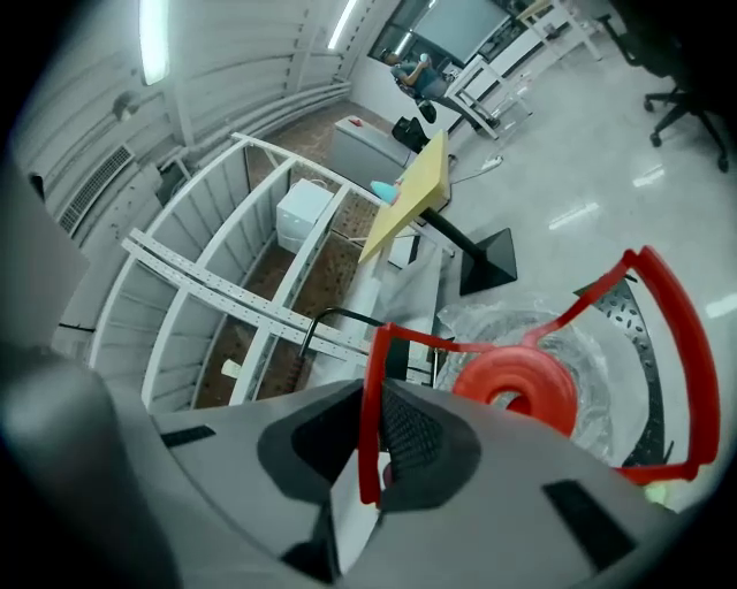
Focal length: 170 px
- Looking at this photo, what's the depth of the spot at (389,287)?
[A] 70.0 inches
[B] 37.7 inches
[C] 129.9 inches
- [A]
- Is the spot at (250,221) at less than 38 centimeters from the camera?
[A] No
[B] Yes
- [A]
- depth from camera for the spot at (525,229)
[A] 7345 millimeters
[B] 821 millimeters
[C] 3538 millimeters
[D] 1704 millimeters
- [B]
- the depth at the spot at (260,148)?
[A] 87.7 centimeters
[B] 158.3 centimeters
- [B]
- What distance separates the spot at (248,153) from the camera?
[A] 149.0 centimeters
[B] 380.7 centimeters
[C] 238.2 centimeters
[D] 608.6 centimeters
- [A]
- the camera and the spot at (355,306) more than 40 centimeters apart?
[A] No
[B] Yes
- [B]
